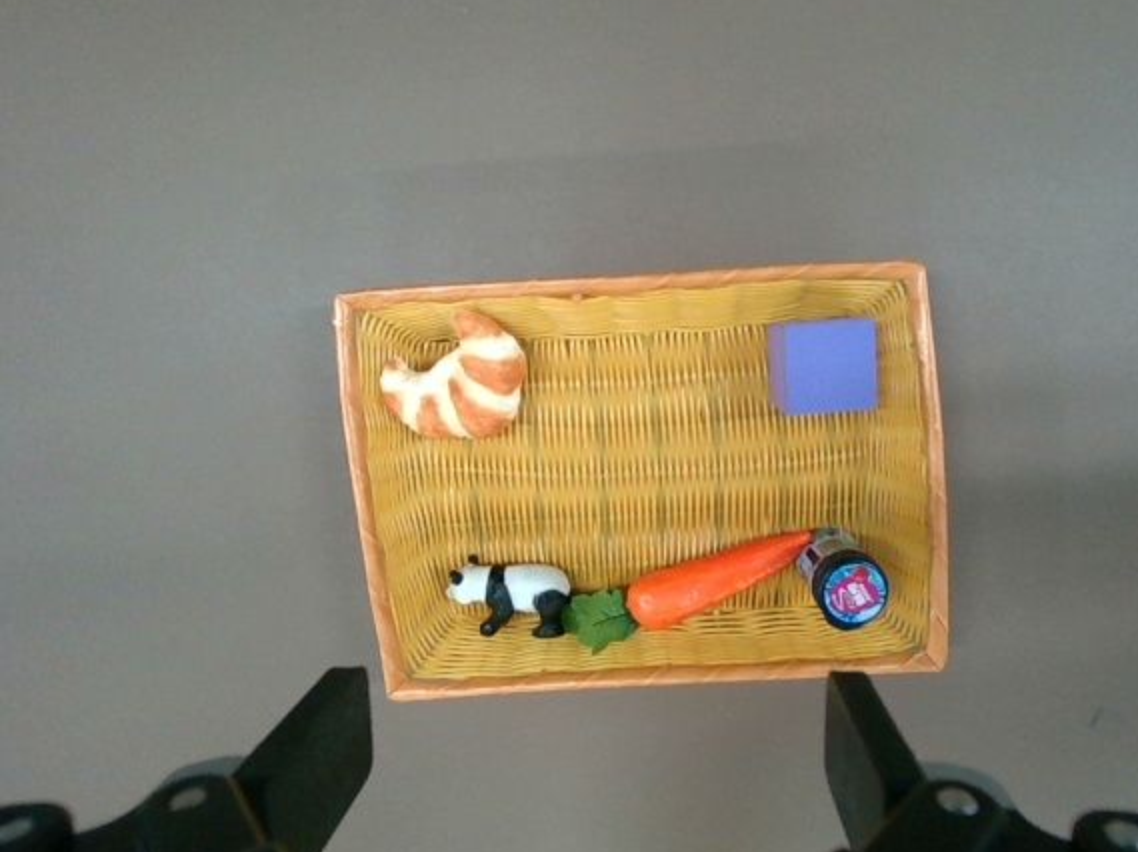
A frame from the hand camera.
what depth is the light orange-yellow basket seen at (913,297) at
51.9 centimetres.
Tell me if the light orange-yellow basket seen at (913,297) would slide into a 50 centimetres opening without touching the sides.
Yes.
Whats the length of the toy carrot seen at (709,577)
17.8 centimetres.
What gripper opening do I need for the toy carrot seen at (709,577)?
3.4 centimetres.
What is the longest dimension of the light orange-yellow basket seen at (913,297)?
40.0 centimetres.
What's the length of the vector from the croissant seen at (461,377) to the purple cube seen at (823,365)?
24.5 centimetres.
